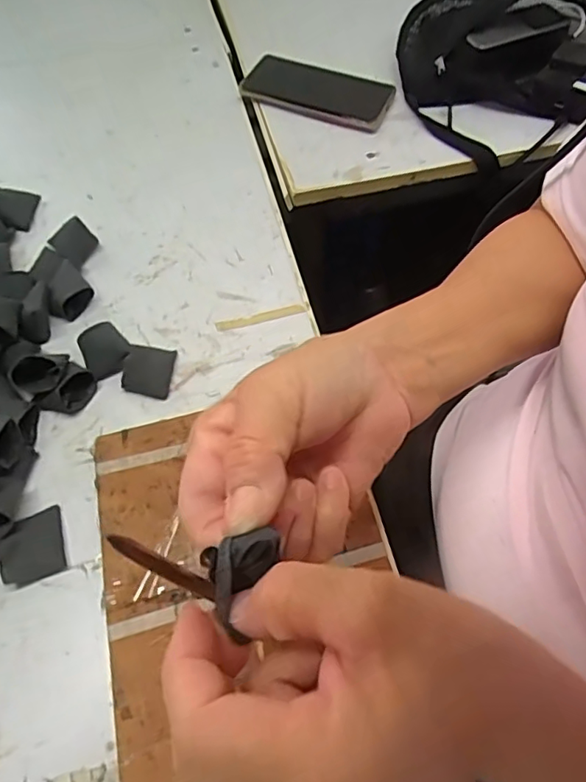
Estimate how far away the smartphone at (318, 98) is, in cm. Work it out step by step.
Edges: (246, 75), (387, 111)
True size parallel to the image plane ≈ 15.7 cm
Apparent size = √((387 − 246)² + (111 − 75)²) = 146 px
Focal length ≈ 550 px
Distance = focal length × true size / apparent size = 550 × 15.7 / 146 = 59.1 cm
